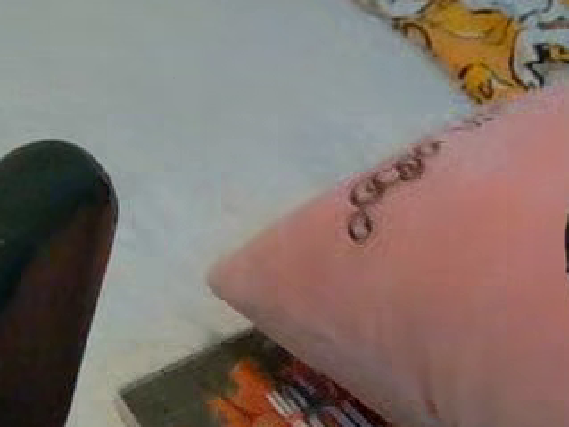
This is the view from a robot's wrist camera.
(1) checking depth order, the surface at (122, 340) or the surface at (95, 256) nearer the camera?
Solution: The surface at (95, 256).
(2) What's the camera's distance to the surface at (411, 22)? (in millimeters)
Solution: 865 mm.
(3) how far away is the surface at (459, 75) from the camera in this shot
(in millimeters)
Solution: 757 mm.
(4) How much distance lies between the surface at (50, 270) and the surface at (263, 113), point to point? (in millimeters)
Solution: 540 mm.
